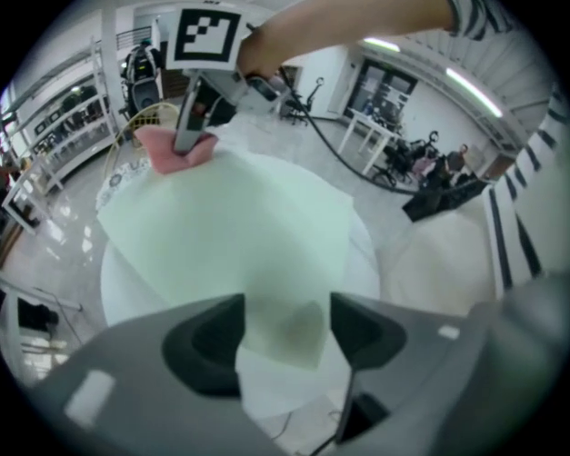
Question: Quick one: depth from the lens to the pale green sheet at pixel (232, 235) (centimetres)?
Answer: Roughly 11.6 cm from the viewpoint.

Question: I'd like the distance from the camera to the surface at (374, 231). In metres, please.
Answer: Looks like 1.330 m.

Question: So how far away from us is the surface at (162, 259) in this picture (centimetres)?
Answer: Depth: 10.2 cm.

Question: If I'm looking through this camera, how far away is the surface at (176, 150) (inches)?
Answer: Somewhere near 5.8 in.

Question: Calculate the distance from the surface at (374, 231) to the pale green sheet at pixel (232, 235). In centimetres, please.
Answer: Somewhere around 157.9 cm.

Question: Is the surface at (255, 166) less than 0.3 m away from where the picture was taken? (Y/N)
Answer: Y

